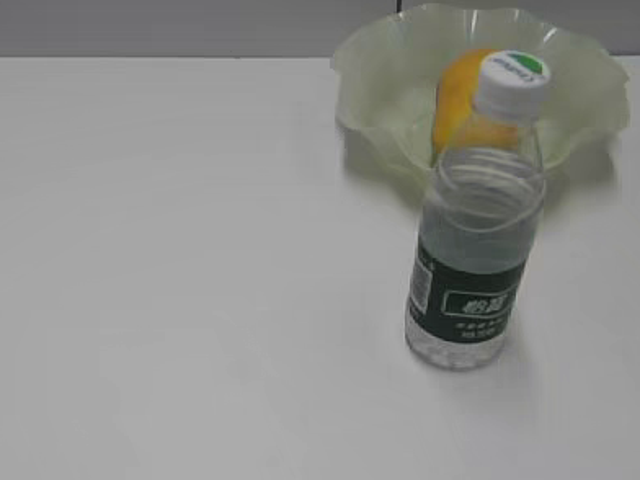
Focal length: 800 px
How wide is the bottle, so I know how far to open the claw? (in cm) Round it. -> 5 cm
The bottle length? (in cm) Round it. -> 17 cm
